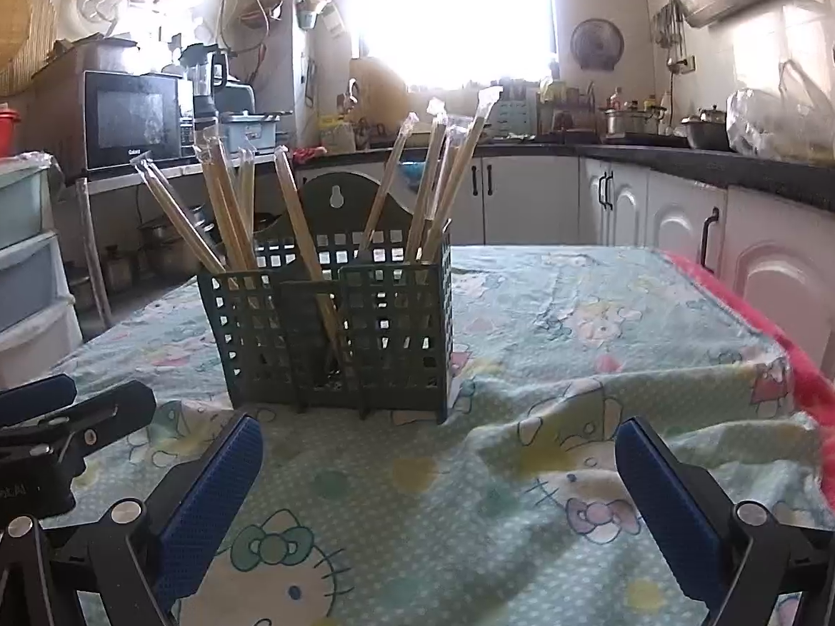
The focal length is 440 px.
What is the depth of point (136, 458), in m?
0.238
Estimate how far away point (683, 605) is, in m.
0.129
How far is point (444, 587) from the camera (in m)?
0.158
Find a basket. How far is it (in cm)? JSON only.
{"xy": [393, 305], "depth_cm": 27.0}
